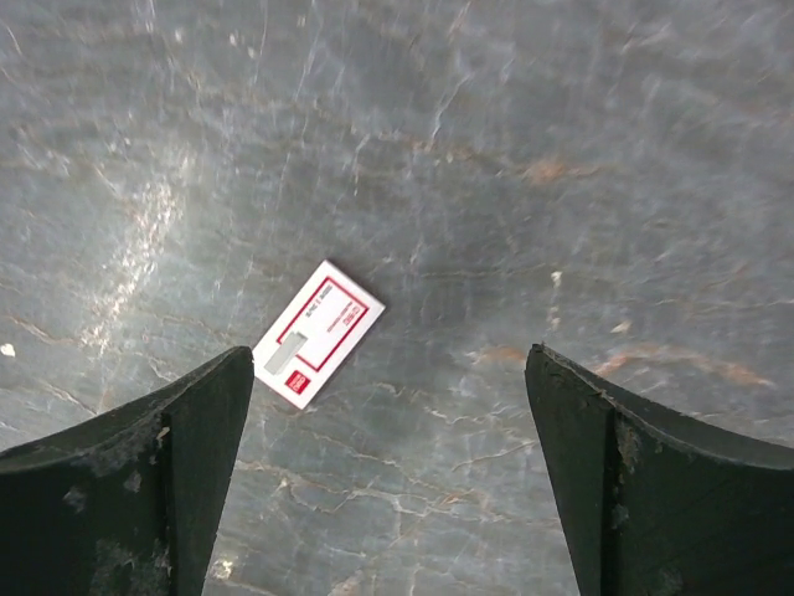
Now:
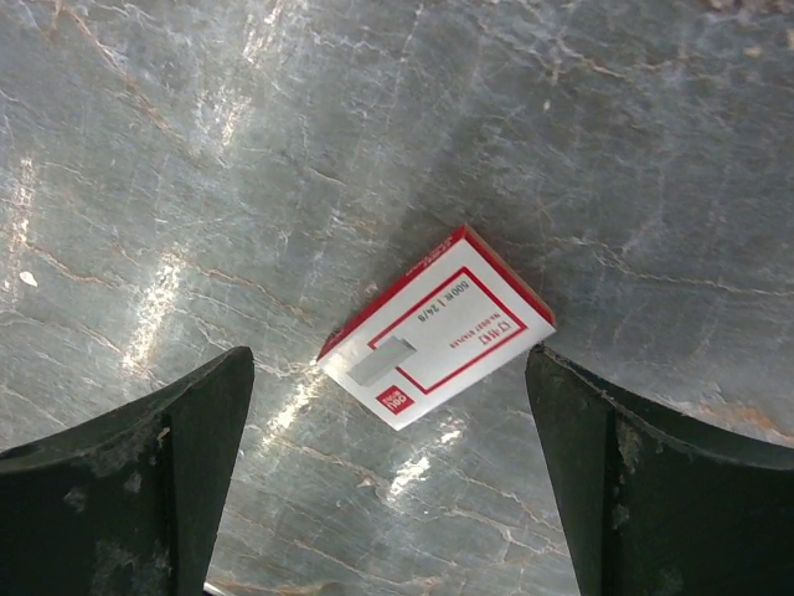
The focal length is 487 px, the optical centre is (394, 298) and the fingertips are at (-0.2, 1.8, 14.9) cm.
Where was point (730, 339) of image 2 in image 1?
[479, 304]
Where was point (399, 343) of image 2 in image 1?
[296, 335]
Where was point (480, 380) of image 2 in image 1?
[349, 357]
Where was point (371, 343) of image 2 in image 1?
[278, 340]
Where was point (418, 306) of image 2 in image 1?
[305, 306]
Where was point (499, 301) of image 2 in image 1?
[351, 294]
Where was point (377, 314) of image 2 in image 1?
[280, 319]
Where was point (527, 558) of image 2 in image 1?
[416, 525]
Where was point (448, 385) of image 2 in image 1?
[330, 362]
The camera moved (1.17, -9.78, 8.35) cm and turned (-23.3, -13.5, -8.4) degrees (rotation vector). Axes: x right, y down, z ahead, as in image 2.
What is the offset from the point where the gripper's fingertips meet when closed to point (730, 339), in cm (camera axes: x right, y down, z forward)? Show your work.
In image 1: (479, 304)
Lens distortion: small
Without the rotation = (479, 304) rotated by (23.3, 13.5, 8.4) degrees = (632, 112)
Parallax in y = 112 - 339 = -227 px
Pixels from centre = 112 - 298 = -186 px
Depth = (focal length · move down - pixels from centre · move ahead) / parallax = (487 · (-9.78) - (-186) · 8.35) / (-227) = (-4762.86 - (-1553.1)) / (-227) = -3209.76 / (-227) = 14.1 cm
Right of the camera = (x - centre x) · depth / focal length = (730 - 394) · 14.1 / 487 = 9.7 cm
Down from the camera = (y - centre y) · depth / focal length = (339 - 298) · 14.1 / 487 = 1.2 cm
Offset = (right, down, depth) - fingertips = (9.7, 1.2, 14.1) - (-0.2, 1.8, 14.9) = (9.9, -0.6, -0.8) cm
Would the fingertips close on that exact spot? no
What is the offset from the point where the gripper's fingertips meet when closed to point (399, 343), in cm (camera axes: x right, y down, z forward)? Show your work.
In image 1: (296, 335)
Lens distortion: small
Without the rotation = (296, 335) rotated by (23.3, 13.5, 8.4) degrees = (422, 125)
Parallax in y = 125 - 343 = -218 px
Pixels from centre = 125 - 298 = -173 px
Depth = (focal length · move down - pixels from centre · move ahead) / parallax = (487 · (-9.78) - (-173) · 8.35) / (-218) = (-4762.86 - (-1444.55)) / (-218) = -3318.31 / (-218) = 15.2 cm
Right of the camera = (x - centre x) · depth / focal length = (399 - 394) · 15.2 / 487 = 0.2 cm
Down from the camera = (y - centre y) · depth / focal length = (343 - 298) · 15.2 / 487 = 1.4 cm
Offset = (right, down, depth) - fingertips = (0.2, 1.4, 15.2) - (-0.2, 1.8, 14.9) = (0.4, -0.4, 0.3) cm
Would the fingertips close on that exact spot? yes
